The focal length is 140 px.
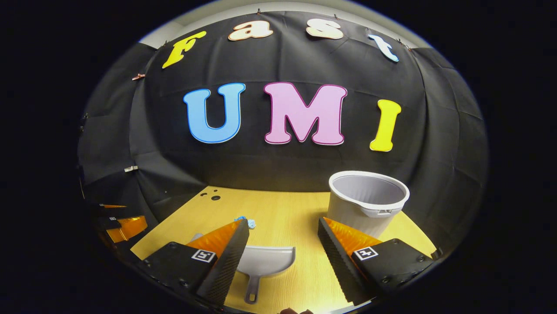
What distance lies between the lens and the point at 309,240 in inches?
15.91

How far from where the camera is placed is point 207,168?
68.9 cm

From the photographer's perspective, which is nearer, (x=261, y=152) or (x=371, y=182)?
(x=371, y=182)

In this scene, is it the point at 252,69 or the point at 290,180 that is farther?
the point at 290,180

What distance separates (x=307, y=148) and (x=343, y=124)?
0.203 metres

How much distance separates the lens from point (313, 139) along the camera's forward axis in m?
0.582

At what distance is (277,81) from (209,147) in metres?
0.469

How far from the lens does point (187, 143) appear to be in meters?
0.619

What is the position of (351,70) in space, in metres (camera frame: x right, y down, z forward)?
(0.333, -0.465, 0.446)

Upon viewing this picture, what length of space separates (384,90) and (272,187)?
0.830 metres

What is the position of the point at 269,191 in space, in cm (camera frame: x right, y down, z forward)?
(-5.8, 20.0, 76.9)

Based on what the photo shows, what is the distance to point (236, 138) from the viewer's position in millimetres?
604

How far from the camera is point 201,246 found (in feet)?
0.247

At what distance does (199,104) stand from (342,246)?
2.358 ft

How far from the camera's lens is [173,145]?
2.048 feet

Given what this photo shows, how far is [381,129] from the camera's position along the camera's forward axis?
0.530 meters

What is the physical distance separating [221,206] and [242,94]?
0.594m

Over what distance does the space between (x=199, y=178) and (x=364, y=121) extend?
0.953 metres

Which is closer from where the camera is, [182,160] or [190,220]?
[190,220]

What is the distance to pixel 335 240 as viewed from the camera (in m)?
0.090

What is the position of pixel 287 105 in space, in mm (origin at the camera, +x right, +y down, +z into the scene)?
(33, -257, 532)
